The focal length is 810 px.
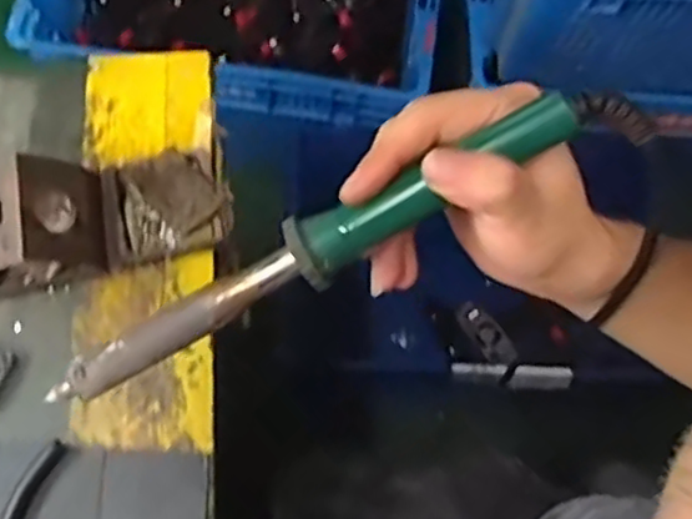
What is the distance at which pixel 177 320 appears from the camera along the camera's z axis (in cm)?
35.4

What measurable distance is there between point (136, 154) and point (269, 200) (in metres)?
0.62

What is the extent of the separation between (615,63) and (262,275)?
0.83 meters

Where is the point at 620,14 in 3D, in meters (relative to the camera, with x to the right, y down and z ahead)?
(0.316, -0.283, 0.951)

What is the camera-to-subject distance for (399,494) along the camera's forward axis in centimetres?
59.2

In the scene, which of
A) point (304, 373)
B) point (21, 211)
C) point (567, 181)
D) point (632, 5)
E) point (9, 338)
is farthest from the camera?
point (304, 373)

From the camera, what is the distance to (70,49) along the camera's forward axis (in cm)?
116.0

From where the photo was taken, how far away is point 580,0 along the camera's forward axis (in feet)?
3.07

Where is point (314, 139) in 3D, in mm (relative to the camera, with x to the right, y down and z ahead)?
(-46, -176, 1179)

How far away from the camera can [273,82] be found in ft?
3.64

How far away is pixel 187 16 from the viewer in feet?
4.06

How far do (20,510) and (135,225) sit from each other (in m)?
0.19

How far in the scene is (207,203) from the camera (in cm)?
54.3

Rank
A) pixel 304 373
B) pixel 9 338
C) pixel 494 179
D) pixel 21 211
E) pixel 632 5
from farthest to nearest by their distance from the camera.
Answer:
1. pixel 304 373
2. pixel 632 5
3. pixel 9 338
4. pixel 21 211
5. pixel 494 179

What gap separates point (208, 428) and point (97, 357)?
160 millimetres

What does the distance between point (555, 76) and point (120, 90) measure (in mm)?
680

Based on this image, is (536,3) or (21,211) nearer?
(21,211)

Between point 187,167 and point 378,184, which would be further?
point 187,167

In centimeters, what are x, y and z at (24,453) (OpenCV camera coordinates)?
(-19.8, 12.0, 49.0)

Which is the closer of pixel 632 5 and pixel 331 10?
pixel 632 5

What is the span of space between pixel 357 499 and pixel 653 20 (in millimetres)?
681

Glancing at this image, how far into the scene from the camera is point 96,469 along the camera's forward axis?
0.49 m

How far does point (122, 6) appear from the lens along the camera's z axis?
124.8cm
